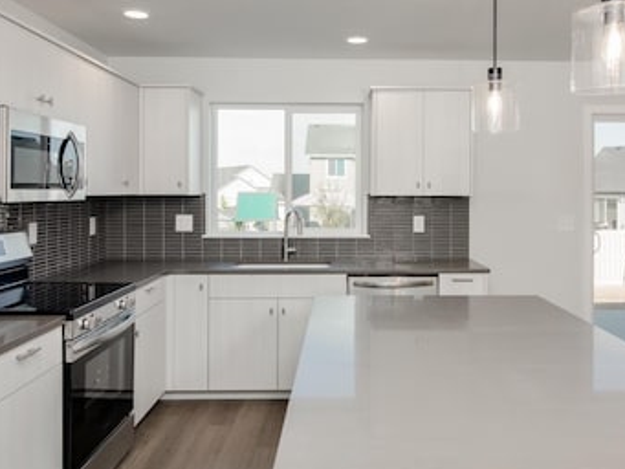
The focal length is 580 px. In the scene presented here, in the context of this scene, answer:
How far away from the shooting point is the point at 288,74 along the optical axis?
4351 millimetres

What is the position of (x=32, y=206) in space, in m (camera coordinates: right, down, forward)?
(-1.55, -0.17, 3.40)

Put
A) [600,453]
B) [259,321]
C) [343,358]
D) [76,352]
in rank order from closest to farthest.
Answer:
[600,453], [343,358], [76,352], [259,321]

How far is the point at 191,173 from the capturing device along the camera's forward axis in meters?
4.18

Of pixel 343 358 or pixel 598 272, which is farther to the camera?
pixel 598 272

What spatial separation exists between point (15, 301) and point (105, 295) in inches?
14.2

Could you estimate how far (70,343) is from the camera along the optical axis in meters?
2.46

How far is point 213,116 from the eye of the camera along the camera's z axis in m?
4.45

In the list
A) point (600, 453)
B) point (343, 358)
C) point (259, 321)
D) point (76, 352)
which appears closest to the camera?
point (600, 453)

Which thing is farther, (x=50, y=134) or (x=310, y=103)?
(x=310, y=103)

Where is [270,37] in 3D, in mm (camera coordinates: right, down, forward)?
(-264, -1281, 3709)

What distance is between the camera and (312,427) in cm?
132

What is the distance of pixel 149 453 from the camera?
3.24m

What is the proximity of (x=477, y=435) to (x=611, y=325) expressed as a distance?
3.80m

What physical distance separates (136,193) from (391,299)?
212cm

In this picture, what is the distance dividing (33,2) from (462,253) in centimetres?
319

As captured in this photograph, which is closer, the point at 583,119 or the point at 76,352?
the point at 76,352

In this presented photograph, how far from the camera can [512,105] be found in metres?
2.37

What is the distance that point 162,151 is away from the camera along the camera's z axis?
13.4ft

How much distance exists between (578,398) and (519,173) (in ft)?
10.3

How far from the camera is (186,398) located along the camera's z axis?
13.2 feet

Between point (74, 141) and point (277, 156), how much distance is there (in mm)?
1715

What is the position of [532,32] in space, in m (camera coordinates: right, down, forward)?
(1.37, -1.26, 3.40)
